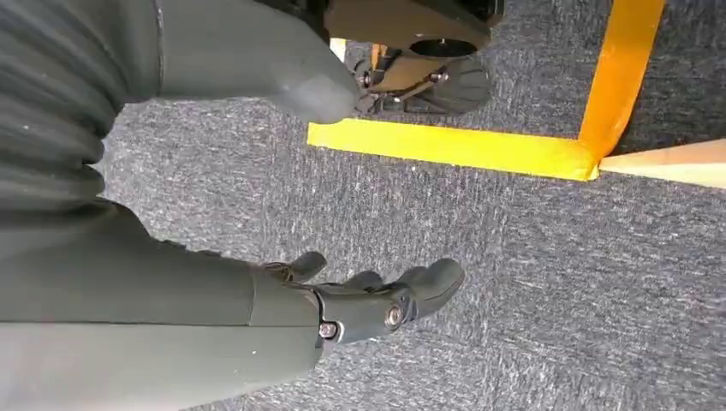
> Of the spot at pixel column 318, row 216 and the spot at pixel column 500, row 61, which one is farther from the camera? Answer in JSON.
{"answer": "spot at pixel column 318, row 216"}
> In this photo, does the spot at pixel column 697, row 325 lie less than 0.3 m from the point the shot was taken from? Answer in JSON.
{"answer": false}
> camera to the spot at pixel column 679, row 18 distance pls
Measure in metres. Answer in JSON.
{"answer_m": 0.505}
> Estimate how far from the lens the spot at pixel column 702, row 20 is. Measure in metres. Answer in JSON.
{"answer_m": 0.497}
> Please compute the straight-line distance between the spot at pixel column 318, row 216 and the spot at pixel column 697, row 325. Measure in metres. Answer in JSON.
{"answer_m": 0.641}
> What is the distance between the spot at pixel column 675, row 342 and the spot at pixel column 679, row 18, measured point to point (metres)? Answer in JSON.
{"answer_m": 0.463}
